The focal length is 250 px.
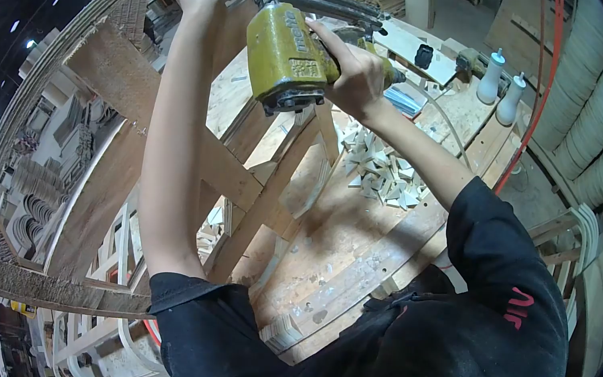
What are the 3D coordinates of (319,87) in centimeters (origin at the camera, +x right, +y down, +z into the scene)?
(1.8, -9.3, 21.5)

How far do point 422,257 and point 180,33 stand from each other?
64.2 centimetres

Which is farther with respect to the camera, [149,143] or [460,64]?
[460,64]

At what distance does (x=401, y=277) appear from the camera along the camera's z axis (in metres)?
0.54

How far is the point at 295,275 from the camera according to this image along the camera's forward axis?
2.000ft

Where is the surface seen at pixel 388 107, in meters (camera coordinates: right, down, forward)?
(0.109, -0.097, 0.278)

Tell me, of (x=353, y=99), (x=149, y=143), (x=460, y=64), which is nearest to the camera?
(x=149, y=143)

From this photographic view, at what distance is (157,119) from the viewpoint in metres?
0.17

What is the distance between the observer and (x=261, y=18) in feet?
0.62

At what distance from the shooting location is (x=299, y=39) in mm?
196

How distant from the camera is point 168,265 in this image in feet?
0.63

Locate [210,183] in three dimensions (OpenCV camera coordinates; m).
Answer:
(-0.117, -0.007, 0.303)

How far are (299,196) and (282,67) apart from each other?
52.0cm

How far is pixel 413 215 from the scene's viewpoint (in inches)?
21.82

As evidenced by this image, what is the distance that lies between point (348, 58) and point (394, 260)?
1.484 feet

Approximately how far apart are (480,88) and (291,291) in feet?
2.68

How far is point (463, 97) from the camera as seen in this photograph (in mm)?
620

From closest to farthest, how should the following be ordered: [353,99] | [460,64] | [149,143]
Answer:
[149,143] < [353,99] < [460,64]

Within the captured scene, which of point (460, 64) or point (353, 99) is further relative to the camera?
point (460, 64)

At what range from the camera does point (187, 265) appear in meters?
0.20

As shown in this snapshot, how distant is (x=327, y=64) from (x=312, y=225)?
1.557 feet

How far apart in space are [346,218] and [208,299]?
0.49 metres
